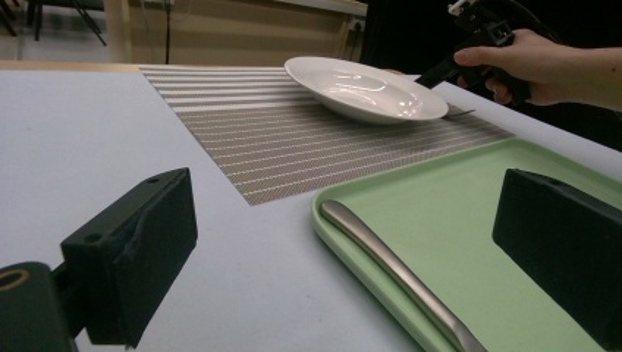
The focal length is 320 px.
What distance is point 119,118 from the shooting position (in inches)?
10.84

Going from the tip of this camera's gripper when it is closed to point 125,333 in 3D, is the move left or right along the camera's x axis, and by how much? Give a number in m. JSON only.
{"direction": "left", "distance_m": 0.046}

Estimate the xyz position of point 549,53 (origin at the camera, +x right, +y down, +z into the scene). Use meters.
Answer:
(0.277, -0.143, 0.367)

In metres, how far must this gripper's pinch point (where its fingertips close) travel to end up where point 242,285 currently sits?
0.087

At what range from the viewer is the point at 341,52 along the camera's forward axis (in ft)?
6.829

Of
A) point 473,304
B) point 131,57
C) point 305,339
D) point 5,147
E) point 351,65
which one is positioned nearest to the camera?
point 305,339

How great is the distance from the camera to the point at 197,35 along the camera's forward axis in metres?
1.479

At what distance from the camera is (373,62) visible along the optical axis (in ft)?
5.564

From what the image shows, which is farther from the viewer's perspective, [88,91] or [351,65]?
[351,65]

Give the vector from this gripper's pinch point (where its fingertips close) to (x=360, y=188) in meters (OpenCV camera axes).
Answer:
(0.029, 0.008, 0.137)

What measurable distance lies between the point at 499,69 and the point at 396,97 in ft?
0.438

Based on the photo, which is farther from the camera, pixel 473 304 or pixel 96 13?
pixel 96 13

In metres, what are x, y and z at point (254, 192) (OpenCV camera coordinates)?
(-0.040, 0.012, 0.228)

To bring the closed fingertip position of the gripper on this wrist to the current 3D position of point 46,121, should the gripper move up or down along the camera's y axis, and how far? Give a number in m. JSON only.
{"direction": "up", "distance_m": 0.046}

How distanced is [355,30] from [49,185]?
2126 millimetres

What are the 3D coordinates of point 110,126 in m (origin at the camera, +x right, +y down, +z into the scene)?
(-0.165, -0.041, 0.260)

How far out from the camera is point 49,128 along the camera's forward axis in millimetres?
241

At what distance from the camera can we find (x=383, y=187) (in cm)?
26.5

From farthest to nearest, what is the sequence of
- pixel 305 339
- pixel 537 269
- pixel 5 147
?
pixel 5 147, pixel 305 339, pixel 537 269

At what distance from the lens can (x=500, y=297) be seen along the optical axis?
188 mm

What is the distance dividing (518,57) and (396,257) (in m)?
0.344

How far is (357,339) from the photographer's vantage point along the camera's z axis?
5.91 inches

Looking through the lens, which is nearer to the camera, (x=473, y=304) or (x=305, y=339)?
(x=305, y=339)

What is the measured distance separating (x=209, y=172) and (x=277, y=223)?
0.071 meters

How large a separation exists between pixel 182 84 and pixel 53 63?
16.9 centimetres

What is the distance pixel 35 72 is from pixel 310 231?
0.323 meters

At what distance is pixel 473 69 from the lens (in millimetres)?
439
